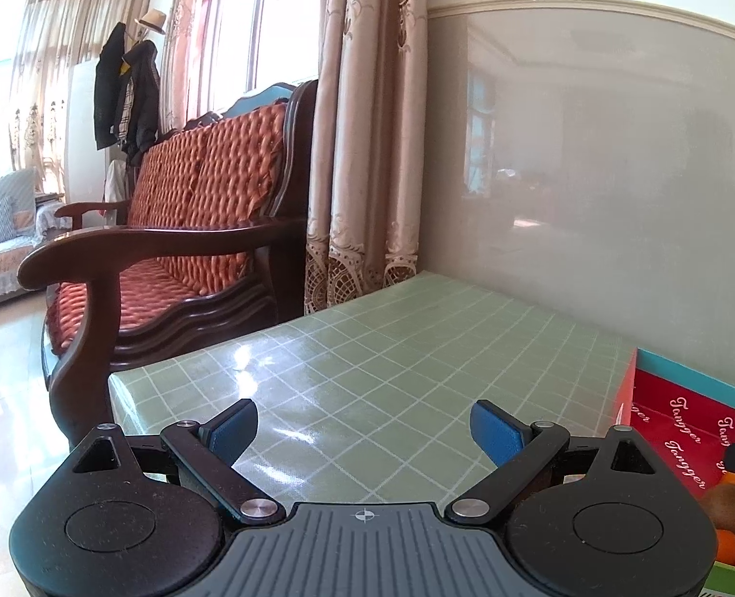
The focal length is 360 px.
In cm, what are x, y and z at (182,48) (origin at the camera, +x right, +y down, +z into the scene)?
(-93.2, -129.0, 132.6)

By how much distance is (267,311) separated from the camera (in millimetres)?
761

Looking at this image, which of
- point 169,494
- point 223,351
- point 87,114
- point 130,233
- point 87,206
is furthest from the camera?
point 87,114

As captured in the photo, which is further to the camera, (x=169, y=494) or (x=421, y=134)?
(x=421, y=134)

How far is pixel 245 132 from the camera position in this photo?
81.9cm

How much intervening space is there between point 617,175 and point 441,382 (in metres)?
0.423

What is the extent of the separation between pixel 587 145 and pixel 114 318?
0.811 metres

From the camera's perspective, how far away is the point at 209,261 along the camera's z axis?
871mm

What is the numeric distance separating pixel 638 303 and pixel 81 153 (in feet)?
10.231

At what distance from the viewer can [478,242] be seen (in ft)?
2.036

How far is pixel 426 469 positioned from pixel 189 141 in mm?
1296

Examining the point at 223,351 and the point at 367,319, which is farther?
the point at 367,319

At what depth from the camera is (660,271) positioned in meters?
0.408

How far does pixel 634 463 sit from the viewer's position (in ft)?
0.230

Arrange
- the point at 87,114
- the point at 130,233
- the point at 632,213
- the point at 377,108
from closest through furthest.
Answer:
the point at 632,213 < the point at 130,233 < the point at 377,108 < the point at 87,114

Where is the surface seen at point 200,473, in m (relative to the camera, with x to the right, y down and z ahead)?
(-0.037, 0.038, 0.067)

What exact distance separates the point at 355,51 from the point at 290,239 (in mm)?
393

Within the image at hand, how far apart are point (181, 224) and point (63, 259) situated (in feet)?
2.308

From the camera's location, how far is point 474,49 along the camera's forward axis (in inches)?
20.78

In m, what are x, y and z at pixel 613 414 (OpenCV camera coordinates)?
(0.230, 0.104, 0.266)

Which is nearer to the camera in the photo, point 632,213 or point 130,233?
point 632,213

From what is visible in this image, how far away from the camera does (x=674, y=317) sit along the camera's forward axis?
0.399 m

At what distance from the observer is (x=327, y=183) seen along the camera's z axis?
617 mm
